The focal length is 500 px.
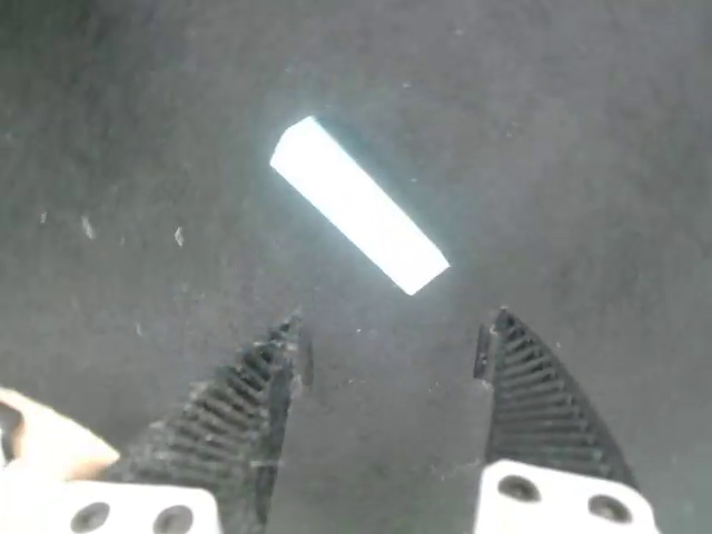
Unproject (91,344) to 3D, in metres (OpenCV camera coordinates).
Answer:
(-0.095, 0.027, 0.175)

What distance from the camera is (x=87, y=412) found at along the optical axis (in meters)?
0.187

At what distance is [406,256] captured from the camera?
16.6 centimetres

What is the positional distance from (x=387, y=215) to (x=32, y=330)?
0.417ft

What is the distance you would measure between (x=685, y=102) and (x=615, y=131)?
2.2 cm

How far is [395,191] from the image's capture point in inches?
6.22

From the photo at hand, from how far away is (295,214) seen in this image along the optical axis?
15.9cm

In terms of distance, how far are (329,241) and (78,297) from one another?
0.281 feet

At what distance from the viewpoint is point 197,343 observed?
0.577 feet

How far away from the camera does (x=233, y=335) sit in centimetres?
17.5

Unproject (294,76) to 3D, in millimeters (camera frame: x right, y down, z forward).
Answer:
(-21, -55, 144)

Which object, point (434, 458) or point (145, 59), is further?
point (434, 458)

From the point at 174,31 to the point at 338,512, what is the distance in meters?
0.187

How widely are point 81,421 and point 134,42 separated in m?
0.136

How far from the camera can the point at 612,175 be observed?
6.24 inches

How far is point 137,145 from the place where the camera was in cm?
14.9

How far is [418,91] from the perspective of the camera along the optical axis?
0.147m

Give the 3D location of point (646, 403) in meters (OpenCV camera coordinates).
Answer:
(0.108, 0.052, 0.194)

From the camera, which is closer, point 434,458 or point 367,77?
point 367,77

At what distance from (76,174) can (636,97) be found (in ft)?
0.554
